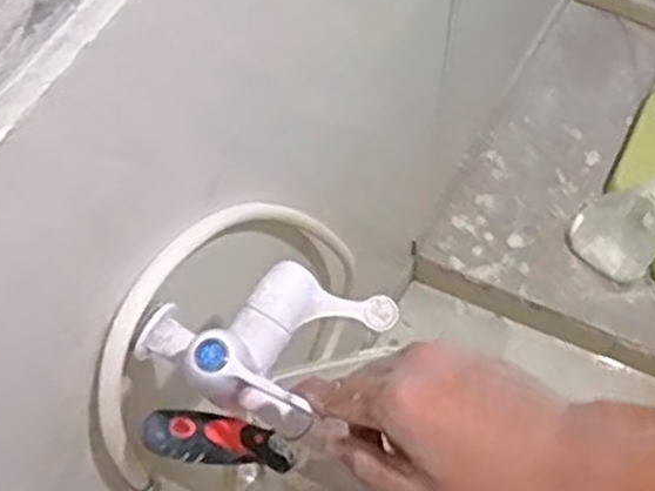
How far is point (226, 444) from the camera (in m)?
0.560
